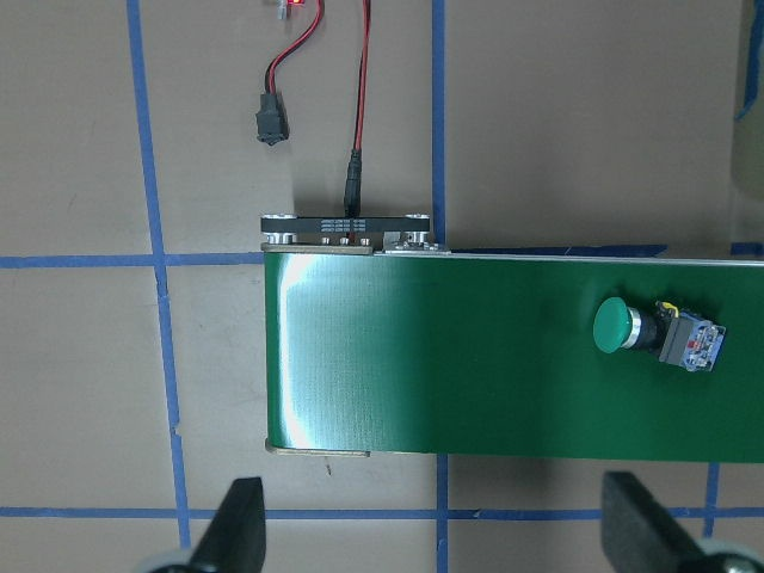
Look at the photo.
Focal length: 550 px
Question: How far away along the pointing direction is the green-capped button seen at (614, 316) from the gripper fingertips? Reply in plain English.
Answer: It's 22.4 centimetres.

Question: Tell me the sideways distance I'd have to cover to line up with the green-capped button seen at (614, 316). Reply in plain English.
Answer: Maybe 14.3 centimetres right.

